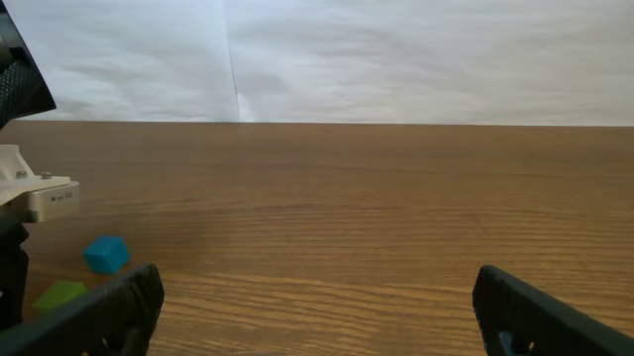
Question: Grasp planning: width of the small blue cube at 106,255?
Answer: About 1.6 in across.

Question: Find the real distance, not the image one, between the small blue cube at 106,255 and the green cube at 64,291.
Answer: I get 1.9 in.

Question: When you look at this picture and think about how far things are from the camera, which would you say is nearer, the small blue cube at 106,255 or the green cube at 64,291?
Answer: The green cube sits closer.

